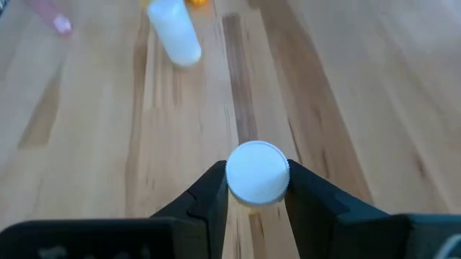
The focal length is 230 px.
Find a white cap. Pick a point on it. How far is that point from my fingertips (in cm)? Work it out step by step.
Where the fingertips would meet: pixel (257, 169), depth ≈ 10.9 cm
White cap: pixel (257, 171), depth ≈ 9.3 cm
Forward = object depth - fingertip depth = 9.3 - 10.9 = -1.6 cm
Right of the fingertips ≈ -0.2 cm
Down from the fingertips ≈ -0.2 cm
Straight-line distance = √(forward² + right² + down²) = √((-1.6)² + (-0.2)² + (-0.2)²) = 1.6 cm
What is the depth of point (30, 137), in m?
0.23
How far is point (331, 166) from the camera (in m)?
0.18
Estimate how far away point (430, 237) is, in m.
0.04
